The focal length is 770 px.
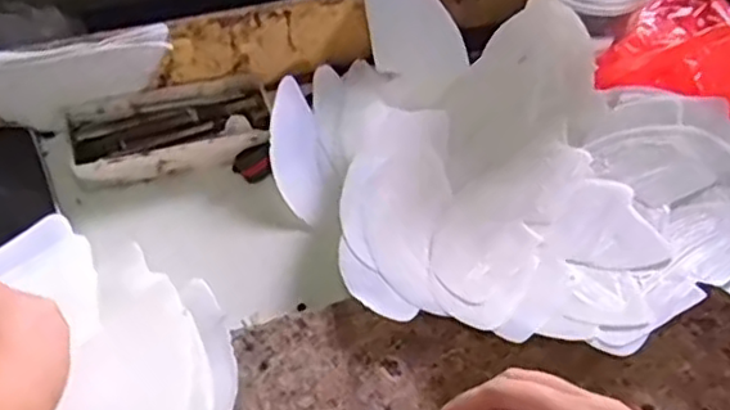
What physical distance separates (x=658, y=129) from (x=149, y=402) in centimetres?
36.9

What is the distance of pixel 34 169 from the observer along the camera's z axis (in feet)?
1.828

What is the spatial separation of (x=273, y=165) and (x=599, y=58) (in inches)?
9.86

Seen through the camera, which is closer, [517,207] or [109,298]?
[109,298]

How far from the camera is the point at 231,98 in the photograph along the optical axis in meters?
0.606

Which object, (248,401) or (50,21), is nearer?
(248,401)

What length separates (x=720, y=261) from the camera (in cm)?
44.7

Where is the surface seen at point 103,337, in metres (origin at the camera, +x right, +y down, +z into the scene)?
(-0.150, 0.076, 0.438)

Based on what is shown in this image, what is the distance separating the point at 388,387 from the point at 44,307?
186mm

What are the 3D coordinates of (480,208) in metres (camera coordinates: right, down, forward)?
(0.076, 0.003, 0.509)

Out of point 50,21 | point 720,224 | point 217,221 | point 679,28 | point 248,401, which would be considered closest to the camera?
point 248,401

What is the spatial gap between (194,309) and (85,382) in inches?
2.82

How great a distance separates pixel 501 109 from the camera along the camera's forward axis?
21.92 inches

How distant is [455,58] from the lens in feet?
1.907

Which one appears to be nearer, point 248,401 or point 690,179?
point 248,401

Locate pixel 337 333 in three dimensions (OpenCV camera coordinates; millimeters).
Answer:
(-16, 77, 453)

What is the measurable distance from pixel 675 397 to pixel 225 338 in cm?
26.0

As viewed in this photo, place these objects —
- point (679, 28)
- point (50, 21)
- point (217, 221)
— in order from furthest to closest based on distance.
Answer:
1. point (50, 21)
2. point (679, 28)
3. point (217, 221)

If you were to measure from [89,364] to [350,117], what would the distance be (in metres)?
0.261

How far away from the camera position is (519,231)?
490 millimetres

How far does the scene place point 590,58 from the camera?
54.9 cm

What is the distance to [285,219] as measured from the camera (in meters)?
0.540

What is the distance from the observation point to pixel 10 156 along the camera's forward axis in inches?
21.96
